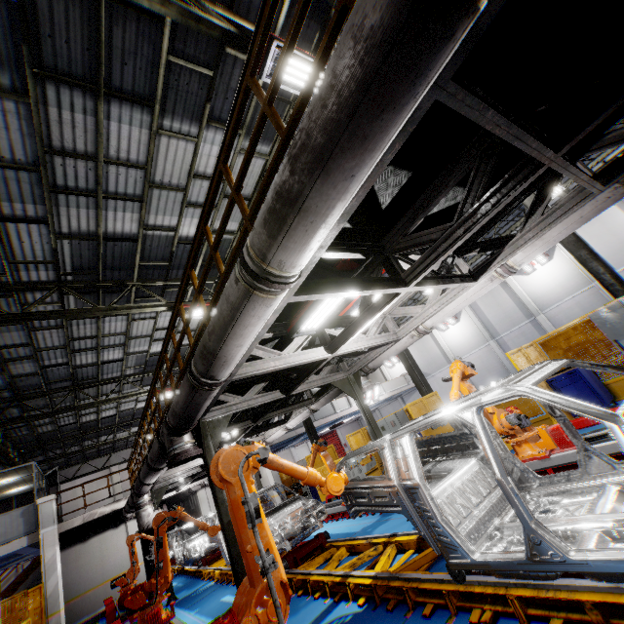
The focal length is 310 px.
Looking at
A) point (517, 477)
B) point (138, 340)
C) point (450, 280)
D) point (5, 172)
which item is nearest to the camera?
point (517, 477)

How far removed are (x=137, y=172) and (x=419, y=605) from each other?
9.36 metres

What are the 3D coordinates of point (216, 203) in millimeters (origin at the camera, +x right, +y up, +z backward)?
(-2733, 3125, -8969)

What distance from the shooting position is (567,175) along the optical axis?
3.32 m

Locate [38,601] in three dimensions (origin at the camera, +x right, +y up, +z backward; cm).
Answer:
(-1086, -1148, -1239)

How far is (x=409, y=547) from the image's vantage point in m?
5.23

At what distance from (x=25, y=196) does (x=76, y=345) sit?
6.94 metres

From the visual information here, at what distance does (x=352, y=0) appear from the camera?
2031 mm

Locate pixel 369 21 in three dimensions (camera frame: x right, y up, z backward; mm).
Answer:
(241, 1226, -1318)

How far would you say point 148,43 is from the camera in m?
5.47

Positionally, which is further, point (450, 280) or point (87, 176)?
point (87, 176)

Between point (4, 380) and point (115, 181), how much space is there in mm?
10189

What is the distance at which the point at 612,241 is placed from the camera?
64.7ft

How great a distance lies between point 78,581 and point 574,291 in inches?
1331

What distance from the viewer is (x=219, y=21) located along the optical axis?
5066 millimetres

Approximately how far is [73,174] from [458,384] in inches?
356

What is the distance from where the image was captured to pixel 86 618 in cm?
1513

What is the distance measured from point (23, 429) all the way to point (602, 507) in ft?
72.7

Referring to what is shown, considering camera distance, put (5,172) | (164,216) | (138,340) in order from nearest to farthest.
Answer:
(5,172)
(164,216)
(138,340)

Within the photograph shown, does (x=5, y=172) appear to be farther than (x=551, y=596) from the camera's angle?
Yes

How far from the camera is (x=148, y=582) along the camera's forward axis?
6.92 metres

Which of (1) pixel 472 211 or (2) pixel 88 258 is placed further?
(2) pixel 88 258

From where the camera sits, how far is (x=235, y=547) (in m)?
4.97
